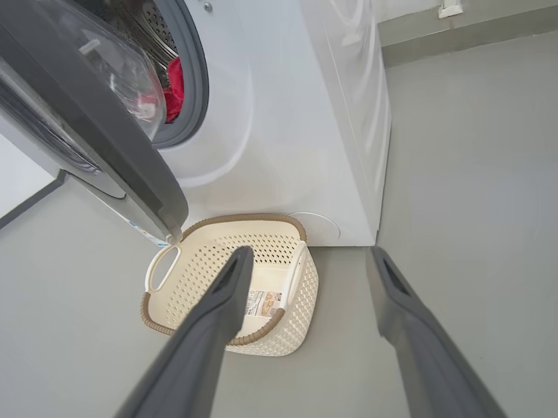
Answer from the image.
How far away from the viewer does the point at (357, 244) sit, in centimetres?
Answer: 53.8 cm
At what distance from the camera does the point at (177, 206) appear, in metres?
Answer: 0.287 m
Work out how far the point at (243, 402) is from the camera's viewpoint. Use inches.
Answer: 18.4 in
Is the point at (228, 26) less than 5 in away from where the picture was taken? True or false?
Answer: false
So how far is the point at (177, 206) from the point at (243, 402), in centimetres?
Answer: 36.8 cm
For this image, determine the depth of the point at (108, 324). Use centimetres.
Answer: 74.1 cm
